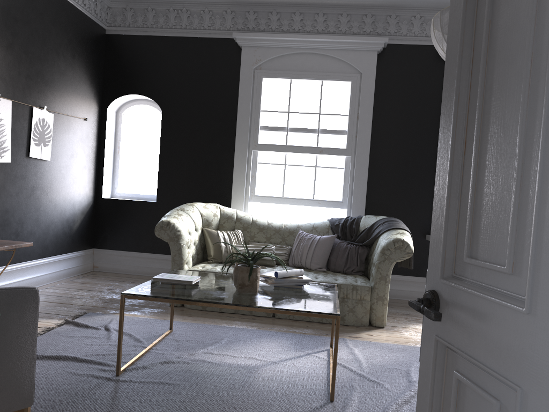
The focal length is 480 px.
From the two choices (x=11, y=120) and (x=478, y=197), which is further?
(x=11, y=120)

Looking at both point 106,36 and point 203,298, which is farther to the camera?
point 106,36

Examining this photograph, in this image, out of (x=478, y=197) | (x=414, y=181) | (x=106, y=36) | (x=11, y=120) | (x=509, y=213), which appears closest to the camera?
(x=509, y=213)

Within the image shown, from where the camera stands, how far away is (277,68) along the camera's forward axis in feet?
21.5

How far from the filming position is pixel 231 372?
11.1 feet

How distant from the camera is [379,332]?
4.75 metres

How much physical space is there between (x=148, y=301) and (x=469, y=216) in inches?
182

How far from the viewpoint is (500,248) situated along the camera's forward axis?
114cm

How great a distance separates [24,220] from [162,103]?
2.53 meters

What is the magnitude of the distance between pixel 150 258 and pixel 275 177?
216cm

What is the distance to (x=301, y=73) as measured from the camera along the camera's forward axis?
6497mm

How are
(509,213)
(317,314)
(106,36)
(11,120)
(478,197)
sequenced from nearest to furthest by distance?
(509,213)
(478,197)
(317,314)
(11,120)
(106,36)

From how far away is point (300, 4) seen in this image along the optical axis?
6.44 m

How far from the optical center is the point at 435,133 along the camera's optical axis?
253 inches

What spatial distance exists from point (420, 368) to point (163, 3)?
6.58m

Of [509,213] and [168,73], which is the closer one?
[509,213]

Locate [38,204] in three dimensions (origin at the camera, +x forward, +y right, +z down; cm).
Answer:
(562, -279, -13)

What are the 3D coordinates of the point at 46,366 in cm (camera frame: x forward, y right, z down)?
(325, -156, 103)

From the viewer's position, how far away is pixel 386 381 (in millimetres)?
3417

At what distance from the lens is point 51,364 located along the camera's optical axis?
10.8ft

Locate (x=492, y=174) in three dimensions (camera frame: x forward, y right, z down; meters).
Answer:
(1.19, 0.55, -0.10)

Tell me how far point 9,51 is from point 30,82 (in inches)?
17.0

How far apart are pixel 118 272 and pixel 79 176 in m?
1.49
